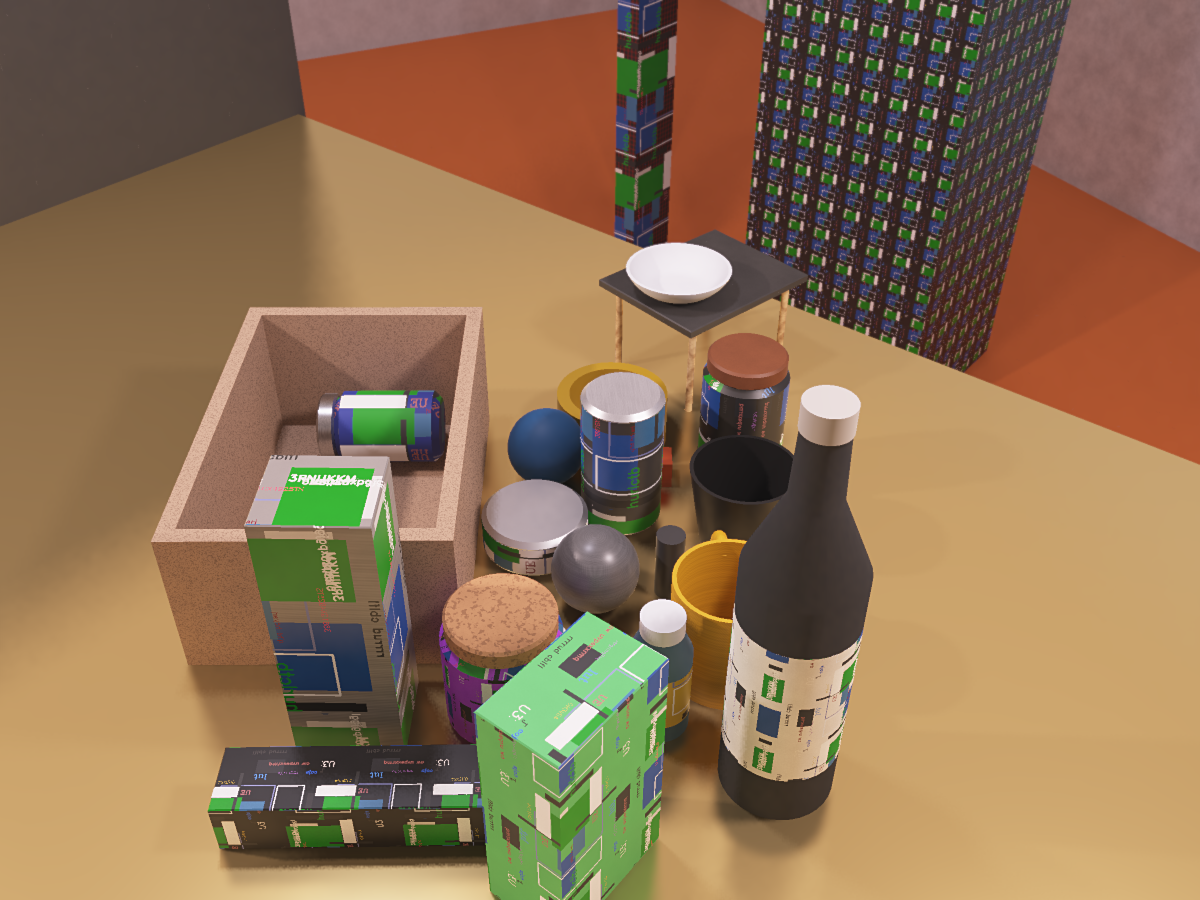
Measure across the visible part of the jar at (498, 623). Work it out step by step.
Real size ≈ 9.3 cm
Edge pixels: (445, 693), (533, 580)
Size in pixels = sqrt((533 - 445)^2 + (693 - 580)^2) = 143 px
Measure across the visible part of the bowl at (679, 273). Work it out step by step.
Real size ≈ 9.4 cm
Edge pixels: (628, 273), (731, 273)
Size in pixels = 731 - 628 = 103 px
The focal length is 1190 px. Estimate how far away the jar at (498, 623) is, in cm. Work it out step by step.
Distance from the camera = focal length * real size / size in pixels = 1190 * 9.3 / 143 = 77.4 cm
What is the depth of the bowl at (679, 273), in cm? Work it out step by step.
Distance from the camera = focal length * real size / size in pixels = 1190 * 9.4 / 103 = 108.6 cm
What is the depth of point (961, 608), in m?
0.914
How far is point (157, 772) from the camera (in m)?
0.790
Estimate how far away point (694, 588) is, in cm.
86.2
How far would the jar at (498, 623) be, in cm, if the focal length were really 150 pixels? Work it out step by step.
Distance from the camera = focal length * real size / size in pixels = 150 * 9.3 / 143 = 9.8 cm
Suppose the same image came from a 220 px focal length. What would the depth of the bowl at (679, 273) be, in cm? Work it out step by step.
Distance from the camera = focal length * real size / size in pixels = 220 * 9.4 / 103 = 20.1 cm
